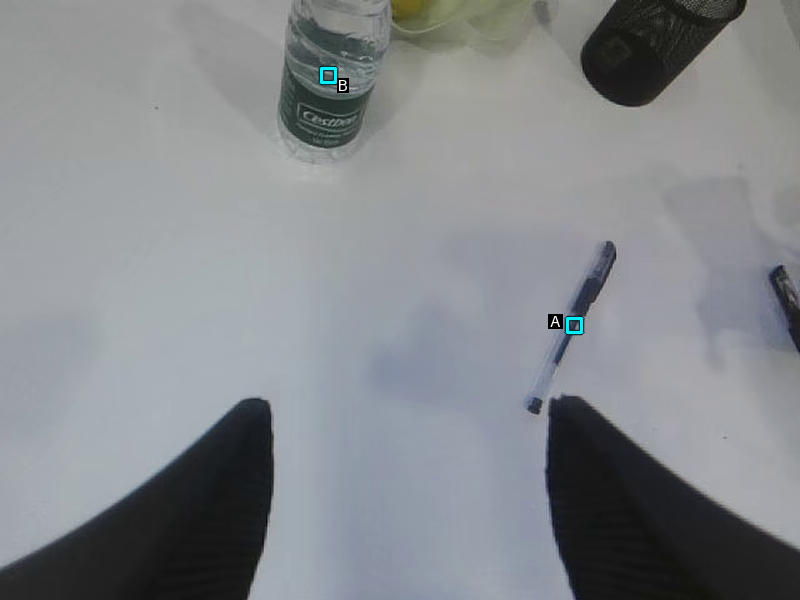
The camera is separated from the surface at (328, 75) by 35.2 centimetres.
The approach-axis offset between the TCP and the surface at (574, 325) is 29.9 centimetres.
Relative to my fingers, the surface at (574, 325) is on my right.
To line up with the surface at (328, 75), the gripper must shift left.
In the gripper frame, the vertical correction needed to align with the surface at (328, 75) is 5.5 centimetres up.
